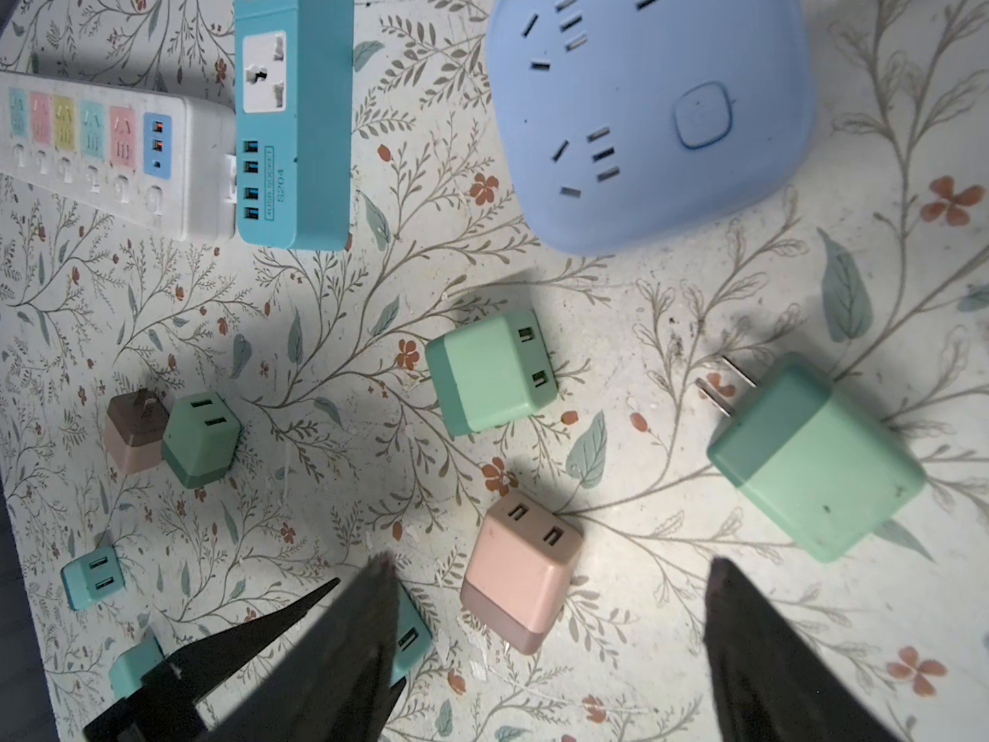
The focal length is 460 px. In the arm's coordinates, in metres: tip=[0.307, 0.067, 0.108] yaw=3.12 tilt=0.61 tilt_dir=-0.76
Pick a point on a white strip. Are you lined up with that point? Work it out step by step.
White strip: at (110, 147)
Going straight down, the gripper lands at: (662, 439)
Gap right in the image ~ -0.353 m
Gap up in the image ~ 0.142 m
Image right, in the arm's axes = (cos(yaw), sin(yaw)) = (cos(3.12), sin(3.12)) = (-1.000, 0.022)
Image up, in the arm's axes = (-sin(yaw), cos(yaw)) = (-0.022, -1.000)
Move = gap right * image right + gap up * image up = -0.353 * (-1.000, 0.022) + 0.142 * (-0.022, -1.000) = (0.350, -0.150) m
New position = tip + move = (0.307, 0.067) + (0.350, -0.150) = (0.657, -0.083) m
Distance to move = sqrt(0.350**2 + (-0.150)**2) = 0.381 m
Lined up (within 0.02 m)? 0.381 >= 0.02, so no
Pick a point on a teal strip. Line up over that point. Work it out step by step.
Teal strip: at (295, 82)
Going straight down, the gripper lands at: (662, 439)
Gap right in the image ~ -0.164 m
Gap up in the image ~ 0.146 m
Image right, in the arm's axes = (cos(yaw), sin(yaw)) = (cos(3.12), sin(3.12)) = (-1.000, 0.022)
Image up, in the arm's axes = (-sin(yaw), cos(yaw)) = (-0.022, -1.000)
Move = gap right * image right + gap up * image up = -0.164 * (-1.000, 0.022) + 0.146 * (-0.022, -1.000) = (0.161, -0.150) m
New position = tip + move = (0.307, 0.067) + (0.161, -0.150) = (0.468, -0.083) m
Distance to move = sqrt(0.161**2 + (-0.150)**2) = 0.220 m
Already lined up (within 0.02 m)? 0.220 >= 0.02, so no
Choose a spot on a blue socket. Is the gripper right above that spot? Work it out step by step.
Blue socket: at (652, 82)
Going straight down, the gripper lands at: (662, 439)
Gap right in the image ~ 0.004 m
Gap up in the image ~ 0.115 m
Image right, in the arm's axes = (cos(yaw), sin(yaw)) = (cos(3.12), sin(3.12)) = (-1.000, 0.022)
Image up, in the arm's axes = (-sin(yaw), cos(yaw)) = (-0.022, -1.000)
Move = gap right * image right + gap up * image up = 0.004 * (-1.000, 0.022) + 0.115 * (-0.022, -1.000) = (-0.007, -0.115) m
New position = tip + move = (0.307, 0.067) + (-0.007, -0.115) = (0.300, -0.048) m
Distance to move = sqrt((-0.007)**2 + (-0.115)**2) = 0.115 m
Lined up (within 0.02 m)? 0.115 >= 0.02, so no
